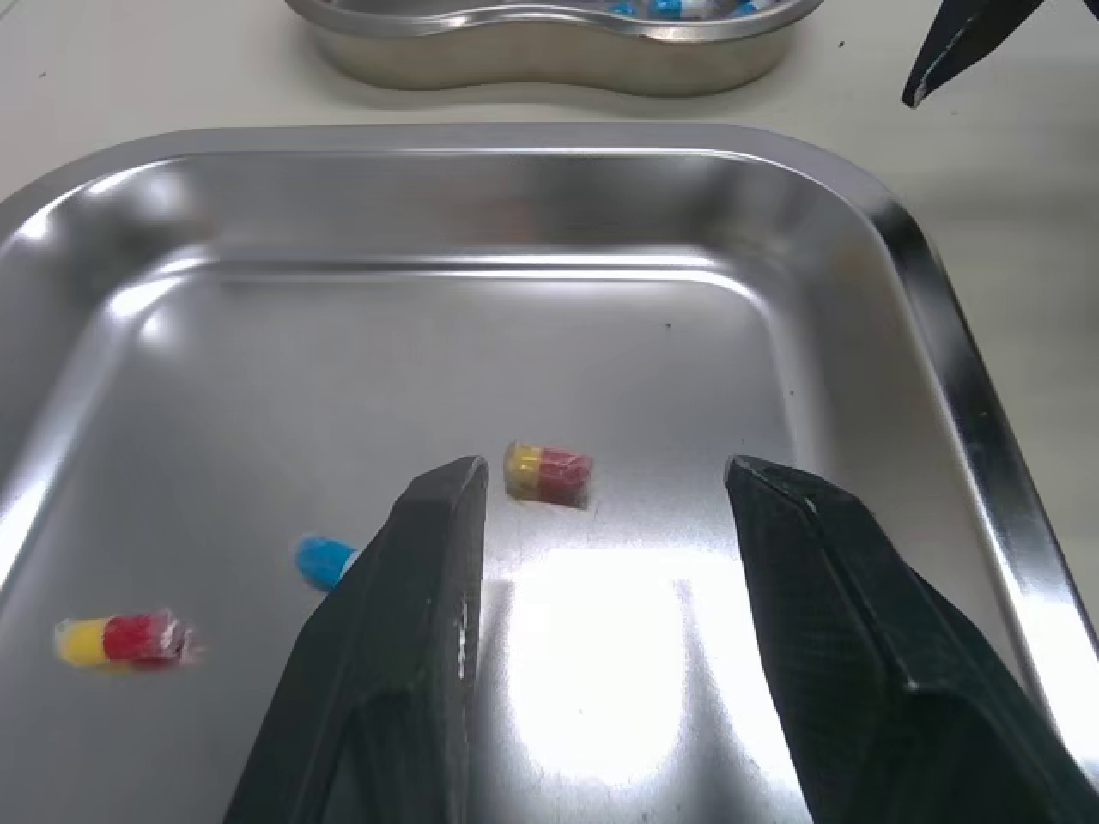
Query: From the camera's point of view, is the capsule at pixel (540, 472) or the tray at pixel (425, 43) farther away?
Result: The tray
